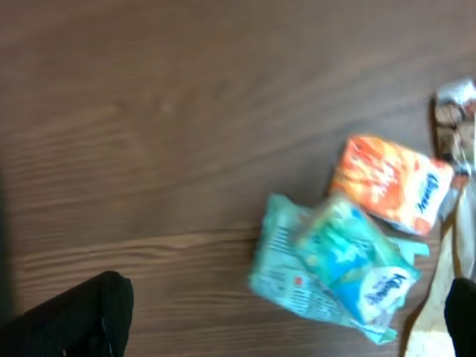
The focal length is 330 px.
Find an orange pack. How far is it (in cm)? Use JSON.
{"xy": [392, 184], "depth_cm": 23.4}
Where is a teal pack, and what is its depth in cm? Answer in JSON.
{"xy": [336, 260], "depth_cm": 21.0}
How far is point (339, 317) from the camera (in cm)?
23.4
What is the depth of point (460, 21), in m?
0.259
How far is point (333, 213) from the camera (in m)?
0.208
